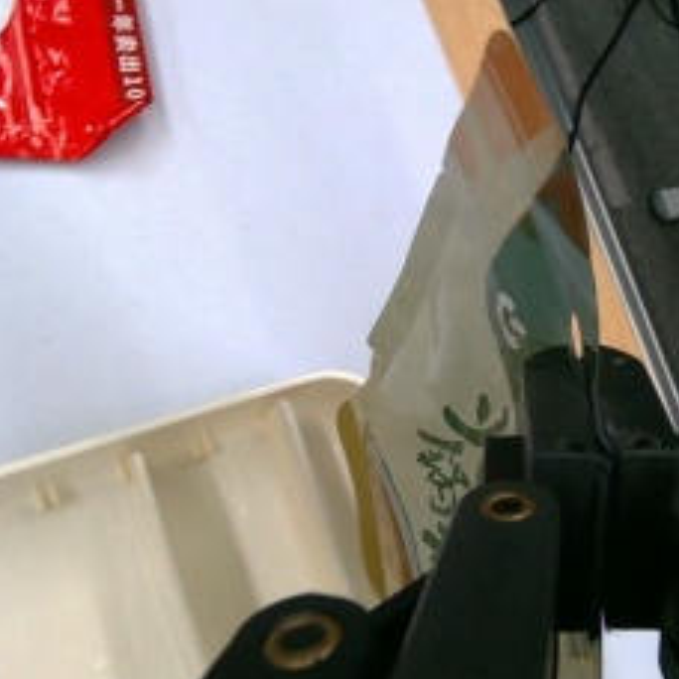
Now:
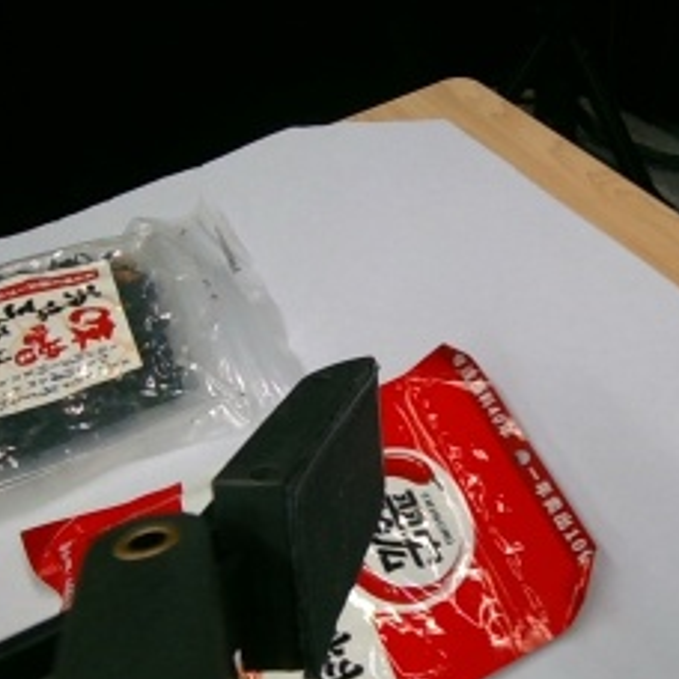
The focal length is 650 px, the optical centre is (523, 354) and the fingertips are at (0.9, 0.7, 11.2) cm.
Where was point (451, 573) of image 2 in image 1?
out of view
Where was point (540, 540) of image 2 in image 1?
[91, 68]
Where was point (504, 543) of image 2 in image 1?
[46, 51]
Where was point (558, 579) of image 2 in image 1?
[93, 112]
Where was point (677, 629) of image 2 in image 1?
[202, 213]
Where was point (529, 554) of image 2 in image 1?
[70, 75]
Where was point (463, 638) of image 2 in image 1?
out of view
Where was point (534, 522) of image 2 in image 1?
[93, 49]
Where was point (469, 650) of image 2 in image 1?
out of view
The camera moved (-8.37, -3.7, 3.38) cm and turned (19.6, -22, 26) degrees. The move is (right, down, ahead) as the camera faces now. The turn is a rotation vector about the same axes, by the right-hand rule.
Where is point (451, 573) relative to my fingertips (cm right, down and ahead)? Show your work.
Match in image 1: out of view, so can't triangulate
Depth ≈ 28.6 cm
Right of the camera = (x − centre x) × depth ÷ focal length = (451 − 523) × 28.6 ÷ 650 = -3.2 cm
Down from the camera = (y − centre y) × depth ÷ focal length = (573 − 354) × 28.6 ÷ 650 = 9.6 cm
Offset = (right, down, depth) − fingertips = (-3.2, 9.6, 28.6) − (0.9, 0.7, 11.2) = (-4.1, 8.9, 17.4) cm
If I closed now, would that point be between the fingertips? no
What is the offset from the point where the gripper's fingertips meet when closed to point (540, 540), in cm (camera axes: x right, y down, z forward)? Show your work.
Match in image 1: (91, 68)
Lens distortion: small
Without the rotation = (91, 68) rotated by (-19.6, 22, -26) degrees = (376, 449)
Parallax in x = 376 − 540 = -164 px
Pixels from centre = 376 − 523 = -147 px
Depth = (focal length × move right − pixels from centre × move ahead) ÷ parallax = (650 × (-8.37) − (-147) × 3.38) ÷ (-164) = (-5440.5 − (-496.86)) ÷ (-164) = -4943.64 ÷ (-164) = 30.1 cm
Right of the camera = (x − centre x) × depth ÷ focal length = (540 − 523) × 30.1 ÷ 650 = 0.8 cm
Down from the camera = (y − centre y) × depth ÷ focal length = (540 − 354) × 30.1 ÷ 650 = 8.6 cm
Offset = (right, down, depth) − fingertips = (0.8, 8.6, 30.1) − (0.9, 0.7, 11.2) = (-0.1, 7.9, 18.9) cm
If I closed now, would that point be between the fingertips? no
